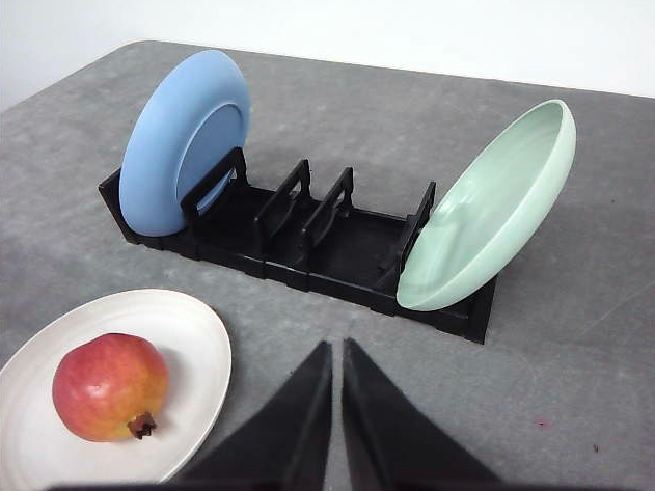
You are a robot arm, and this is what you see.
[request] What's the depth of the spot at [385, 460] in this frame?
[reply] 71 mm.
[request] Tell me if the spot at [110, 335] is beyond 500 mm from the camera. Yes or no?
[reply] No.
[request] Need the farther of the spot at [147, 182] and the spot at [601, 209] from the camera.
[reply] The spot at [601, 209].
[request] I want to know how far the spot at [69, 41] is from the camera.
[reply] 1140 mm.
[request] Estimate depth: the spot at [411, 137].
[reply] 640 mm.
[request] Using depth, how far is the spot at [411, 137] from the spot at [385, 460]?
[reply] 607 mm.
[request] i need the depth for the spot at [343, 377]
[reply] 106 mm.
